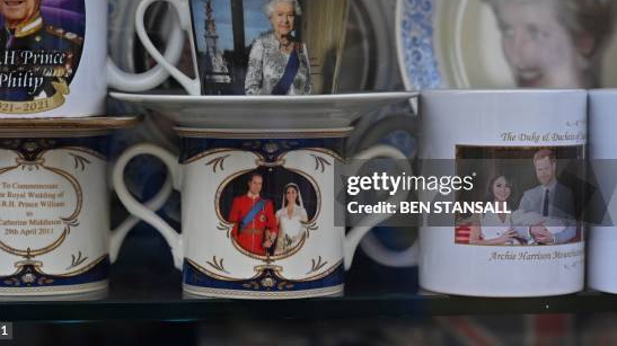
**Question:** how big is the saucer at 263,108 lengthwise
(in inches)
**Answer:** 5.5 inches

